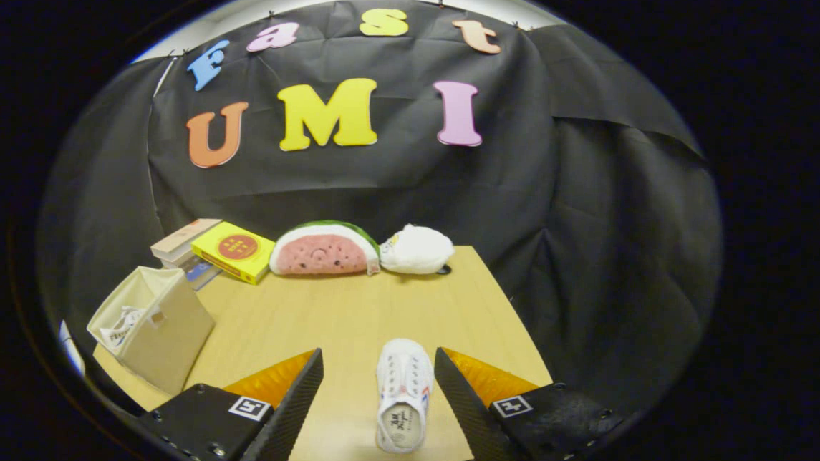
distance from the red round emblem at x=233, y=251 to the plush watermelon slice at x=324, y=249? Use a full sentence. The distance of the red round emblem from the plush watermelon slice is about 30.2cm.
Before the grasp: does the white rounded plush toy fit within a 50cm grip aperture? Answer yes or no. Yes.
